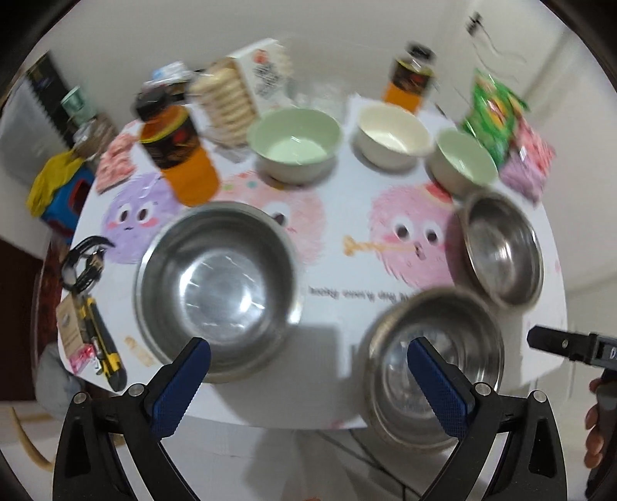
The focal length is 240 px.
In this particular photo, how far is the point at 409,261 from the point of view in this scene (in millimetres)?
273

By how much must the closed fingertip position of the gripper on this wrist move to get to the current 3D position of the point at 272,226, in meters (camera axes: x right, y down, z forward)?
(-0.036, -0.077, 0.091)

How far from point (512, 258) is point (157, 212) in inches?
21.60

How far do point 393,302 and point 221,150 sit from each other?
32.6cm

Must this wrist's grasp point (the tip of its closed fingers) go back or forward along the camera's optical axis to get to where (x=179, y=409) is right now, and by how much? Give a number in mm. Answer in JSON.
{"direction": "back", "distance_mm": 63}

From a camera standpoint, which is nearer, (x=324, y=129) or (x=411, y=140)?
(x=324, y=129)

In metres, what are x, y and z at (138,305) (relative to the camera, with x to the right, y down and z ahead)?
(-0.182, 0.036, 0.203)

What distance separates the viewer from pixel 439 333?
248 millimetres

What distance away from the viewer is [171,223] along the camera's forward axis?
224mm

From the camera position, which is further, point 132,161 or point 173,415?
point 132,161

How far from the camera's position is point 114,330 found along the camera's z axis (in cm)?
24.0

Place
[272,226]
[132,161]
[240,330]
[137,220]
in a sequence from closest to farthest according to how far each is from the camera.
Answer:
[272,226], [240,330], [137,220], [132,161]

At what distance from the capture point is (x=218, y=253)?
26.3 centimetres

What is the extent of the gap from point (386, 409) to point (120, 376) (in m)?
0.331

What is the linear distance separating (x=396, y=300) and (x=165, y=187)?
0.361 meters

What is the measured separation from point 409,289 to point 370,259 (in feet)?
0.194

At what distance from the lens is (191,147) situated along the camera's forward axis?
0.204 metres

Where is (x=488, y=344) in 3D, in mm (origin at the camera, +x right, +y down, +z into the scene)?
(208, 86, 210)

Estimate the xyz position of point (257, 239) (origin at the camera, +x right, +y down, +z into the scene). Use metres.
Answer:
(-0.055, -0.033, 0.242)

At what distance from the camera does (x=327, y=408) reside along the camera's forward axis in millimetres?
227

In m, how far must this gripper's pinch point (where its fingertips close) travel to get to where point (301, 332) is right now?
0.123

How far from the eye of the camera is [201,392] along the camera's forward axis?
0.746 ft

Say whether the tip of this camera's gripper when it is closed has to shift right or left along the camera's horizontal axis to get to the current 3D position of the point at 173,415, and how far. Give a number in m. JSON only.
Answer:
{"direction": "left", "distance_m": 0.048}

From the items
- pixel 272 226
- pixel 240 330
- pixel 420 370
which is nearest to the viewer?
pixel 420 370

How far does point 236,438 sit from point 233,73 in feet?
3.705

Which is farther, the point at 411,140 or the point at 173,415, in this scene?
the point at 411,140

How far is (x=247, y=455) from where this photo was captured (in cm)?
75.5
